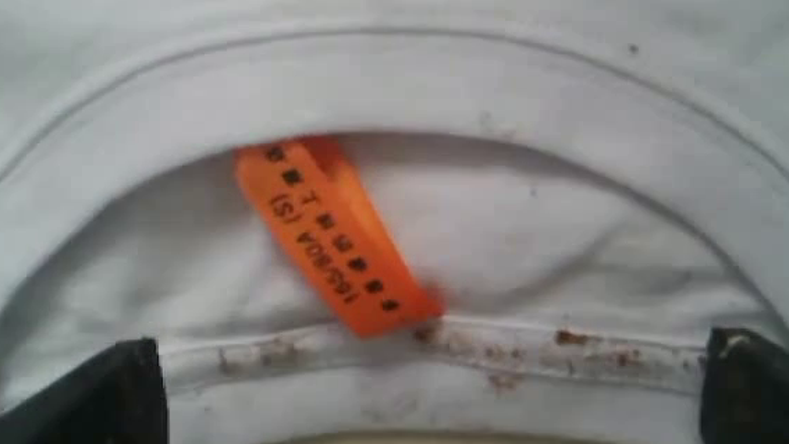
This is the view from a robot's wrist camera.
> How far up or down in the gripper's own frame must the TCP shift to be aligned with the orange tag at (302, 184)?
Up by 3.2 centimeters.
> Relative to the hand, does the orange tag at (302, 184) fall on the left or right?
Left.
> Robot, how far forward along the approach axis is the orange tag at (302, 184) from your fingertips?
1.3 centimeters.
